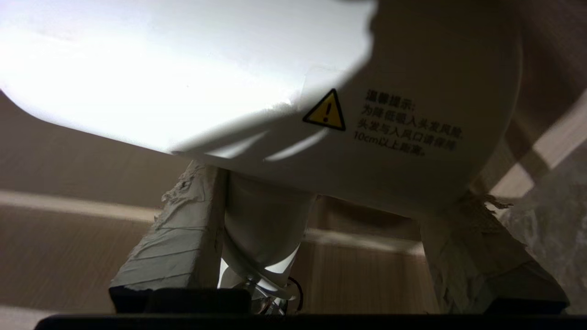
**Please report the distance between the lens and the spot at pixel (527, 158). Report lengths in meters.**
0.139 metres

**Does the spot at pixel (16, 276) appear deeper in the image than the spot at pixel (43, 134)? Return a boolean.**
false

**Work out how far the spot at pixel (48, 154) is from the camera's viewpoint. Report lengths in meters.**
0.261 metres

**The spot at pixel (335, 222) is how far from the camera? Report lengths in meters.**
0.228 metres

